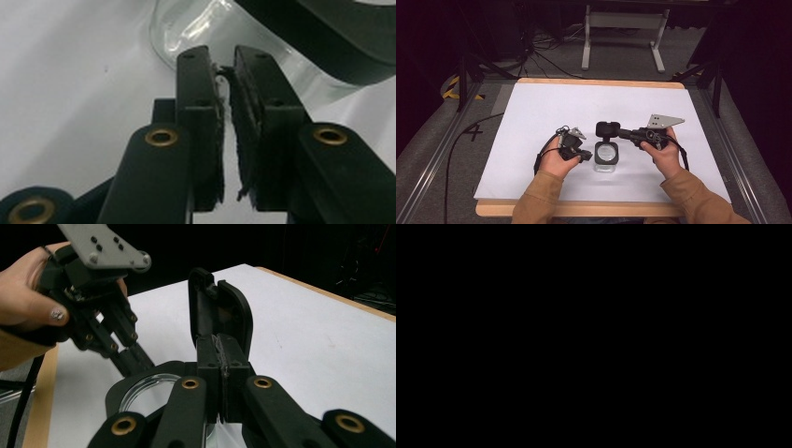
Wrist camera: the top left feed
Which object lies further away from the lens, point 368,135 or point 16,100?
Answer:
point 368,135
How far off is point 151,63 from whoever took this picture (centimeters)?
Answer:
16.3
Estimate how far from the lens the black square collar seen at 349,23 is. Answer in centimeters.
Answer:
8.9
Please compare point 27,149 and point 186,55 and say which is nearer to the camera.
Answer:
point 186,55
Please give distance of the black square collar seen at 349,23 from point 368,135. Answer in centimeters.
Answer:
10.6
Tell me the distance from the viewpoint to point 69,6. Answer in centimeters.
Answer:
16.0
